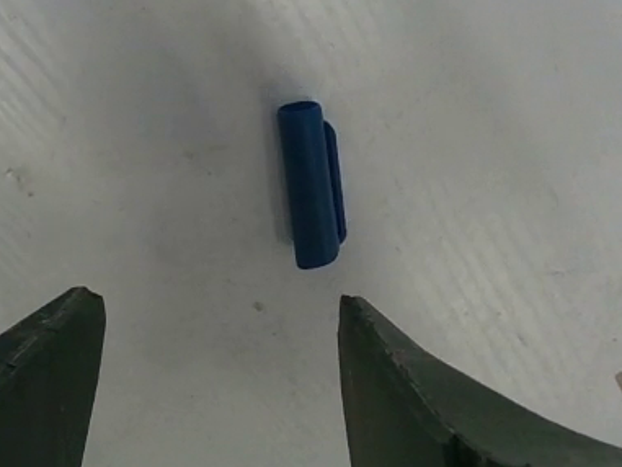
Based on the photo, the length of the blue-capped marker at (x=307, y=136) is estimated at 4.3 cm.
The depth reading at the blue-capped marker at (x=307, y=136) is 17.4 cm.
